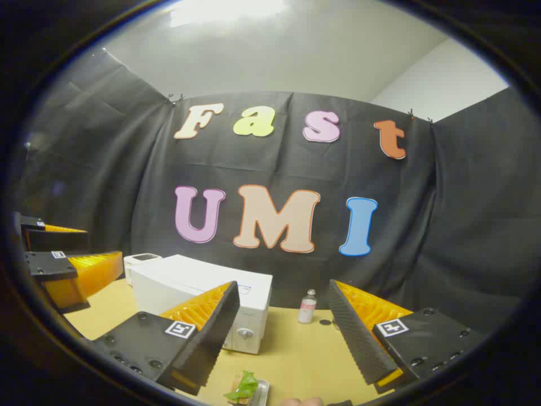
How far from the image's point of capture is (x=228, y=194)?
32.60 inches

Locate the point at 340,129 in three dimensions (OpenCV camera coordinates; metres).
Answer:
(0.342, -0.422, 0.793)

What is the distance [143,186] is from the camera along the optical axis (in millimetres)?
910

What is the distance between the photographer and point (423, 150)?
69.0 centimetres

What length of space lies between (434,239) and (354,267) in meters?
0.45

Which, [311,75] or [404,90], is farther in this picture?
[311,75]

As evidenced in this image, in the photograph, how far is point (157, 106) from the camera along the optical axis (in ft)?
2.95

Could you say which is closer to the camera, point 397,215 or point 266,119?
point 397,215

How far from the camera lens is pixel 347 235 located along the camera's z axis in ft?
2.41

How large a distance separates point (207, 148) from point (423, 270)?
132.9 centimetres

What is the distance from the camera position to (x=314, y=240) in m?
0.75

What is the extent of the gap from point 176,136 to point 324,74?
1641mm

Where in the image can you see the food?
(244, 387)

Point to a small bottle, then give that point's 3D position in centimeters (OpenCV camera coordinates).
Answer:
[307, 307], at (14.0, 47.9, 60.3)

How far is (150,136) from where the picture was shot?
3.023 feet

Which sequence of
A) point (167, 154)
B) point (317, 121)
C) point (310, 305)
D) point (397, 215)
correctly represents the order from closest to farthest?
point (310, 305) < point (397, 215) < point (317, 121) < point (167, 154)

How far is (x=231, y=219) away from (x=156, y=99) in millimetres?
1121

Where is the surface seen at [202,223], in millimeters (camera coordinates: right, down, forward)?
(-335, 108, 830)

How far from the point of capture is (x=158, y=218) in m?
0.87
